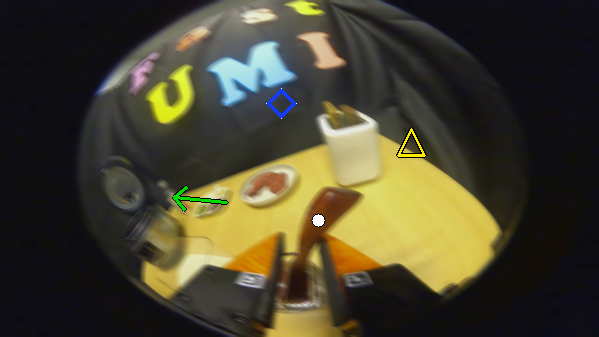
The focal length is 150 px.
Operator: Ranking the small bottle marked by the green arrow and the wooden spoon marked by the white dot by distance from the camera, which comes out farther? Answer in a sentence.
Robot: I'd go with the small bottle.
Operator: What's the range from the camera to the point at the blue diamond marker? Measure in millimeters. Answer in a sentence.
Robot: It's 616 mm away.
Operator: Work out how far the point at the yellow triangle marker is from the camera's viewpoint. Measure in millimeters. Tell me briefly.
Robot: Estimated at 608 mm.
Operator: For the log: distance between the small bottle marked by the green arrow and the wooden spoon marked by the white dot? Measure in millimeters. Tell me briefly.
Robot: ~659 mm
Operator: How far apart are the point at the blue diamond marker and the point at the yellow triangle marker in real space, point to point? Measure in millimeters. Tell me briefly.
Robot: Straight line: 680 mm.
